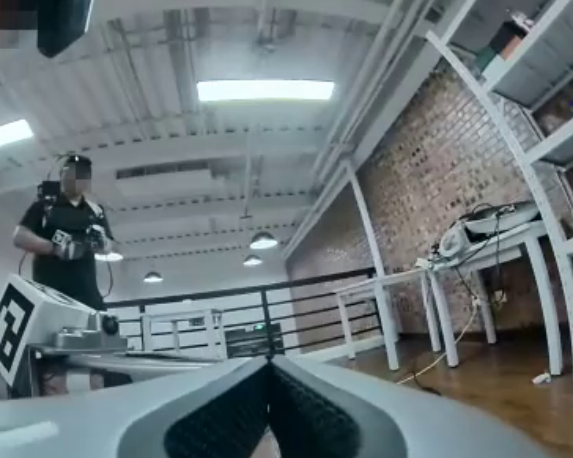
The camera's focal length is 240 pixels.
[request] how far away is the surface at (356, 98) from the camera in this shot
[reply] It's about 2.42 m away.
[request] Depth of the surface at (337, 167) from the viewer?
[reply] Maybe 3.49 m.
[request] I'm trying to tell which is farther from the camera, the surface at (370, 104) or the surface at (451, 117).
[reply] The surface at (370, 104) is deeper.
[request] From this vantage point, how far off is the surface at (320, 103)?
[reply] I'd estimate 2.70 m.
